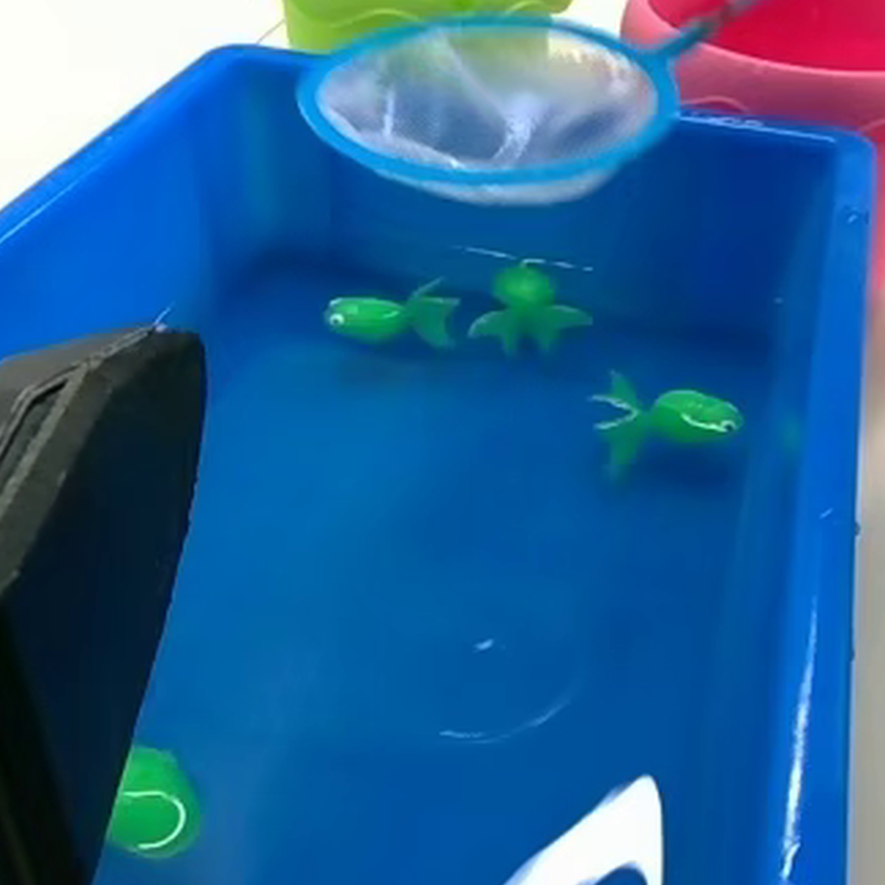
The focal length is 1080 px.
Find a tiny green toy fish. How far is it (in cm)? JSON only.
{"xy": [361, 318], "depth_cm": 32.3}
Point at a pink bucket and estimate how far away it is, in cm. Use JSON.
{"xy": [867, 50], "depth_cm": 35.7}
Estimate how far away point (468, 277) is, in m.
0.324
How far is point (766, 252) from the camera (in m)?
0.290
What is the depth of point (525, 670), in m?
0.227
